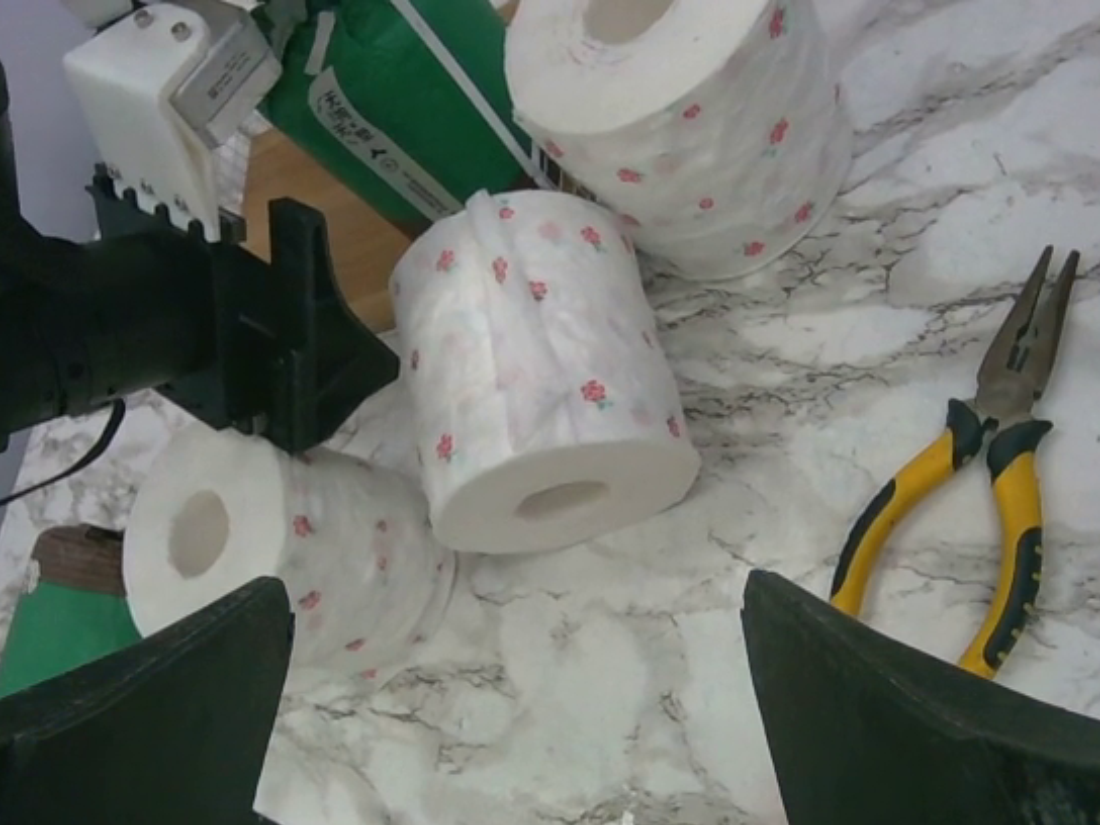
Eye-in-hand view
### Could you tell me the width of the white roll near [555, 443] (mm)? A rough figure will do.
99 millimetres

### The white roll near [555, 443] length (mm)? A rough figure will do.
153 millimetres

### Which one is closer to the lens, the pliers near [1018, 362] or the green roll near [367, 100], in this image?
the pliers

